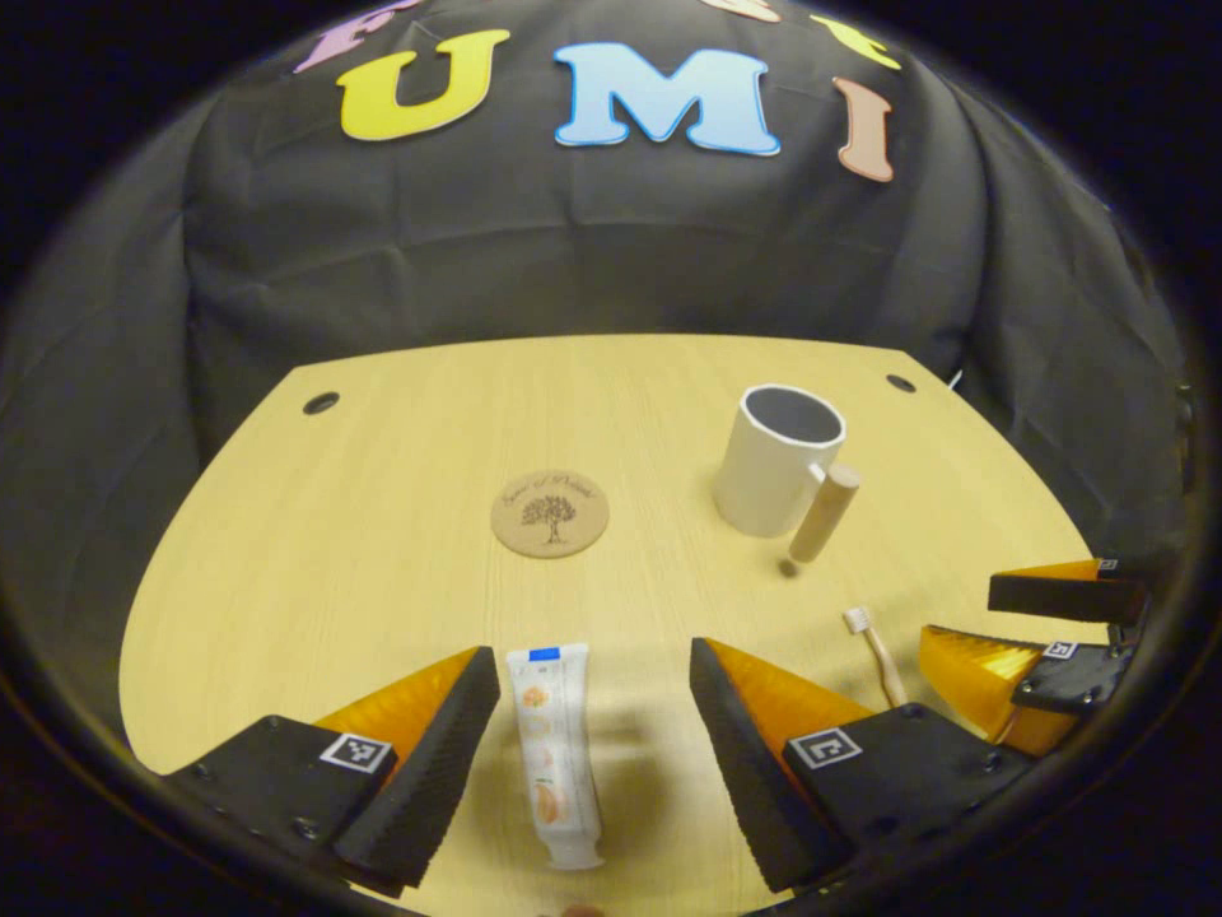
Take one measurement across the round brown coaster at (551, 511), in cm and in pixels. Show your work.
Physical size: about 9.6 cm
Edges: (491, 513), (609, 513)
Size in pixels = 609 - 491 = 118 px
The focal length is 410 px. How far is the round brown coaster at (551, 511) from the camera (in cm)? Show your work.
Depth = focal length * physical size / size in pixels = 410 * 9.6 / 118 = 33.4 cm
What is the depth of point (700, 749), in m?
0.181
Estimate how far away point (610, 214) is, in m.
0.591
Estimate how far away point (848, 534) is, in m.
0.311
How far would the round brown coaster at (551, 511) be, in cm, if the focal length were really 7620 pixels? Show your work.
Depth = focal length * physical size / size in pixels = 7620 * 9.6 / 118 = 619.9 cm
